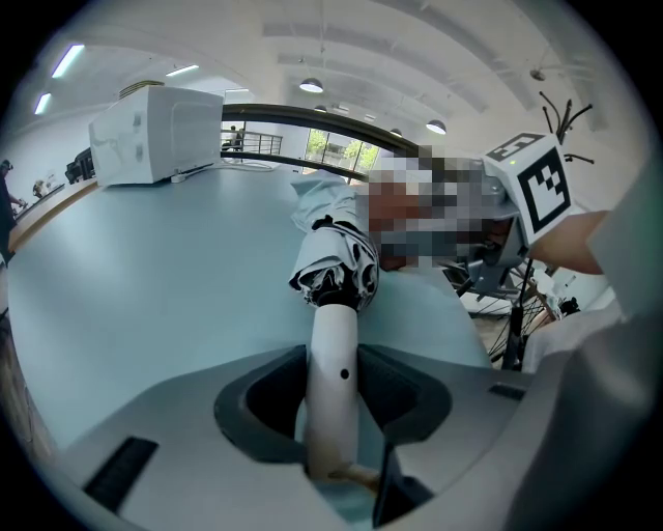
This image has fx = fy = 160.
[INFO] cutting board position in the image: cutting board not found
[INFO] foreground pick, the surface at (383, 271) vs the surface at (253, 347): the surface at (253, 347)
